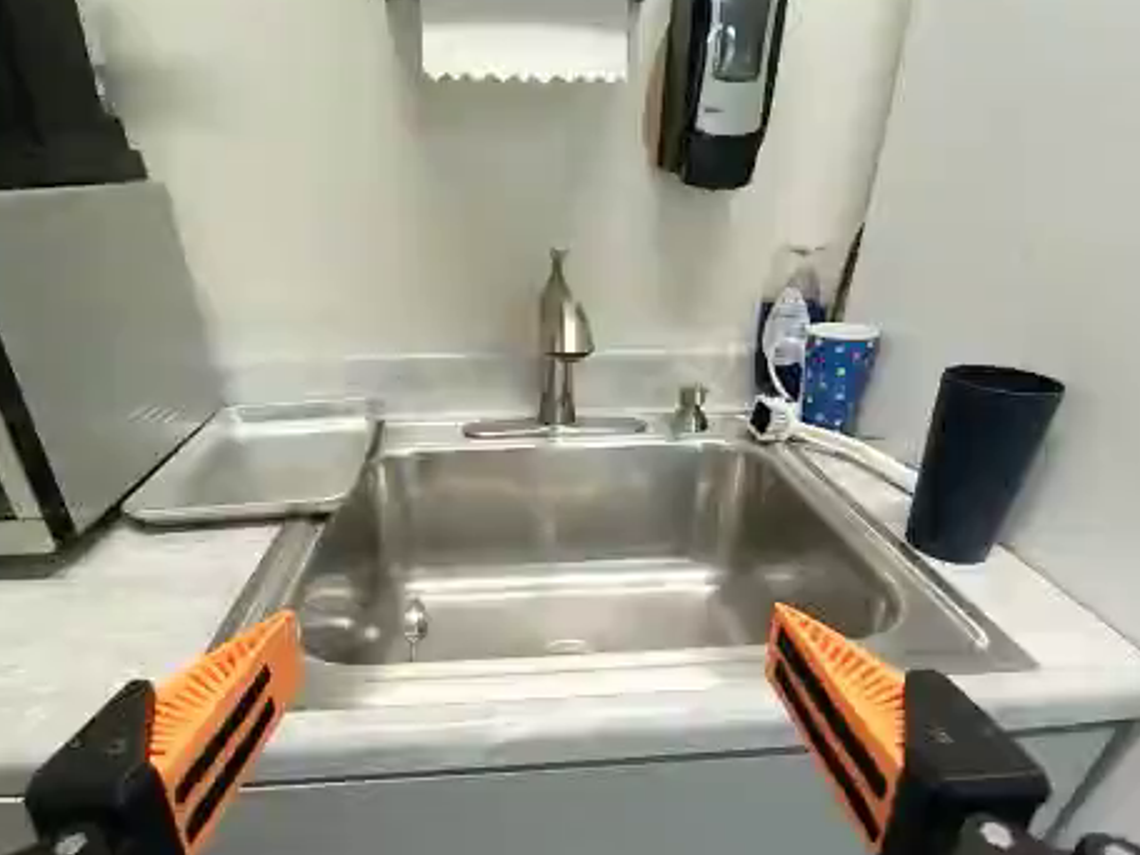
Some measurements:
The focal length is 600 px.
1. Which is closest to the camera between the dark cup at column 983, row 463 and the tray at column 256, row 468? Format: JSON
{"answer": "dark cup"}
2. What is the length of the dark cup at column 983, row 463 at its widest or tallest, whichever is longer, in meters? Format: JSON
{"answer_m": 0.184}
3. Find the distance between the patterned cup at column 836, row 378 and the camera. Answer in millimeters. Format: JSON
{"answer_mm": 771}
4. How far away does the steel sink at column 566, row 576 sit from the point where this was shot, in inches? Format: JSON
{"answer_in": 33.8}
